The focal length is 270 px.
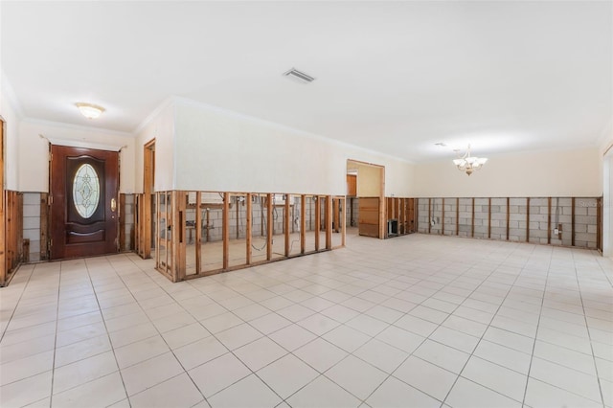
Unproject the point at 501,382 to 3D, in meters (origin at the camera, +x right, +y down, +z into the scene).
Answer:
(1.40, 1.28, 1.93)

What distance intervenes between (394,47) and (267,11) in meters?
1.31

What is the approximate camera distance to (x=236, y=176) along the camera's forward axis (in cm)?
483

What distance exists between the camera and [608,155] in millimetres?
6043

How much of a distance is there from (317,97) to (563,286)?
4762mm

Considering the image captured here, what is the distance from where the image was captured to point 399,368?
2082 mm

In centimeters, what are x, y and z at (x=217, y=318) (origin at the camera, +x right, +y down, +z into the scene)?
(-96, 124, 292)

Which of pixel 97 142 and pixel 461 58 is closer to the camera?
pixel 461 58

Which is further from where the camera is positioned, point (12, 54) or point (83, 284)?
point (83, 284)

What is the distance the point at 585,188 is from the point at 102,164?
12.5 metres

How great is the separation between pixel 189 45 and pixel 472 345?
3956 millimetres

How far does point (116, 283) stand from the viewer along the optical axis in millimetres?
4047

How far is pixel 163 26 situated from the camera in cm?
243

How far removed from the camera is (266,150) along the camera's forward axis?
535 centimetres

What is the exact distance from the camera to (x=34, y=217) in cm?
523

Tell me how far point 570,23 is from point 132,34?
13.0 feet

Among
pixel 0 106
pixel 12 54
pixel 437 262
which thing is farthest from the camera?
pixel 437 262

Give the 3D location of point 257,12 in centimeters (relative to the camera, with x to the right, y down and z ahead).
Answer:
(-41, -160, 225)

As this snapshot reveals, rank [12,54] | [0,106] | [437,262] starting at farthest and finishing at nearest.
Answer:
[437,262], [0,106], [12,54]

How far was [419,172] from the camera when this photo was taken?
1101 centimetres

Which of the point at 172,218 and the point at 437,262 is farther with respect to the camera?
the point at 437,262

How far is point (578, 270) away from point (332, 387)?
5944 millimetres

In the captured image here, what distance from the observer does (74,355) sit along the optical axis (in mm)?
2221
